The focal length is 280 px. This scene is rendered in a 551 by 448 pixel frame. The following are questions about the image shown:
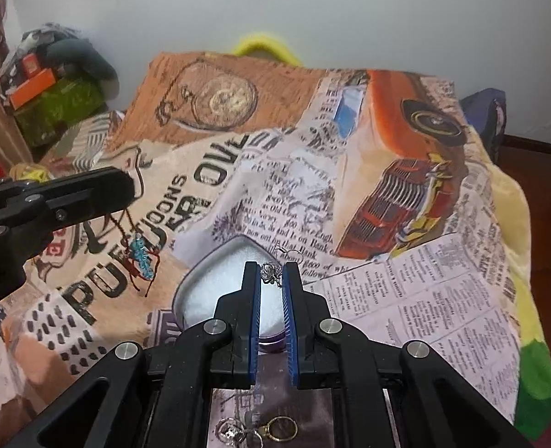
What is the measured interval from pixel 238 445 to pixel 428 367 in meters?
0.160

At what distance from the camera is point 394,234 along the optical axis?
0.904 feet

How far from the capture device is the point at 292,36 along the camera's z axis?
1.082m

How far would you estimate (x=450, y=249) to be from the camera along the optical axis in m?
0.243

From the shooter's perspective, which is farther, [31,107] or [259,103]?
[31,107]

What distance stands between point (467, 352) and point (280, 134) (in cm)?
34.0

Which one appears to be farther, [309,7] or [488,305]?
[309,7]

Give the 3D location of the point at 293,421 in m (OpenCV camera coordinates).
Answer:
(0.013, 0.137, 0.161)

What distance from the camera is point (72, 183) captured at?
91mm

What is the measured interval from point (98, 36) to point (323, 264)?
68.91 inches

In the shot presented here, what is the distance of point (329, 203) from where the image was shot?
0.288 meters

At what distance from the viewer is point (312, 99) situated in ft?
1.923

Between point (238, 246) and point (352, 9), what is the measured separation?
1219mm

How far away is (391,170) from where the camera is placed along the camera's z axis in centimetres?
33.5

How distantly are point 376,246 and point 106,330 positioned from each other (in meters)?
0.263

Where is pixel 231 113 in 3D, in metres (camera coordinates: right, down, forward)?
(-0.083, -0.208, 0.500)

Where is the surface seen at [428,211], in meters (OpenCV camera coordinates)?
(0.174, -0.011, 0.291)

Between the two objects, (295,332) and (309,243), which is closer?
(295,332)

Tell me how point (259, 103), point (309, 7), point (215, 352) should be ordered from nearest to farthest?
1. point (215, 352)
2. point (259, 103)
3. point (309, 7)

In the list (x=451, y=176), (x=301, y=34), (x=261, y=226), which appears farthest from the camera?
(x=301, y=34)

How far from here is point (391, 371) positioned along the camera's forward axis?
0.214ft

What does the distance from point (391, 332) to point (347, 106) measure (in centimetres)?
50.0

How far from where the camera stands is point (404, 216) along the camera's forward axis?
0.285 meters
